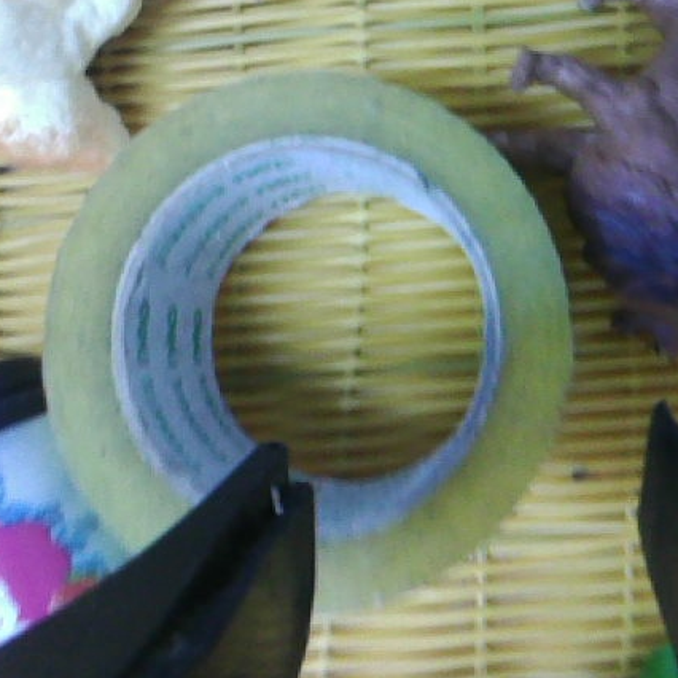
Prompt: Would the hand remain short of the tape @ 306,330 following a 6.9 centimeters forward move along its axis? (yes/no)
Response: Yes.

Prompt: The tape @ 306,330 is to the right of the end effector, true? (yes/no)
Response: No.

